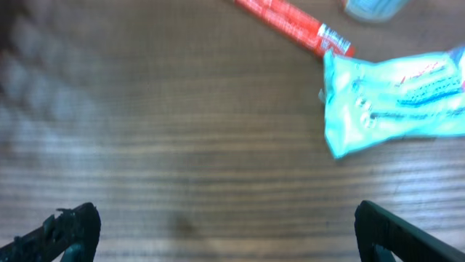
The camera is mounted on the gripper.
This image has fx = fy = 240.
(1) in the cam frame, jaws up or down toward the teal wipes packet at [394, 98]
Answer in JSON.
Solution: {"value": "up"}
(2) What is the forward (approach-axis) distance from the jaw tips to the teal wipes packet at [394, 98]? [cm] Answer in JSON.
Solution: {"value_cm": 10.6}
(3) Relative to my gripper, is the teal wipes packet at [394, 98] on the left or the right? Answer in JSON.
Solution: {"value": "right"}
